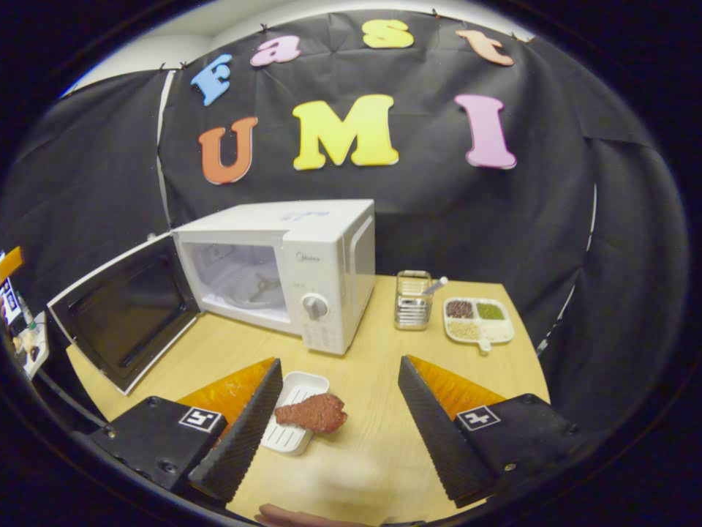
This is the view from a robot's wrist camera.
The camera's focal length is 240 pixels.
(1) Which has the larger distance to the camera, the table at column 373, row 380 or the spot at pixel column 189, row 122? Answer in a sentence.
Solution: The spot at pixel column 189, row 122 is further.
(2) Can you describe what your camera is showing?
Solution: My two gripper fingers reach over a light wooden table where a drumstick sits on a white tray in front of an open microwave, with colourful letters spelling "Fast UMI" on a black curtain behind.
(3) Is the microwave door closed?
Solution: No, it's open.
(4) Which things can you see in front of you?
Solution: I can see a white microwave, a drumstick on a white tray, a clear container, a divided white dish, a wooden table and colourful letters on a black curtain.
